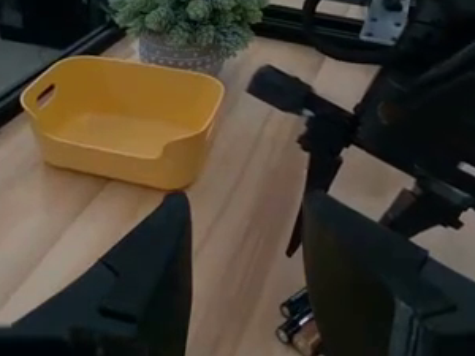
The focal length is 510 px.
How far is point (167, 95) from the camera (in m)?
0.46
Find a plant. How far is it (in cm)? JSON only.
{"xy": [190, 3], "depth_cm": 46.9}
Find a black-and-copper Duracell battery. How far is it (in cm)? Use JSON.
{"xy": [295, 304], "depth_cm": 31.5}
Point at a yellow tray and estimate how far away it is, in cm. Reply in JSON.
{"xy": [122, 114], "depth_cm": 48.4}
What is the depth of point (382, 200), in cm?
40.8
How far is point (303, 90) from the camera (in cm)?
29.6
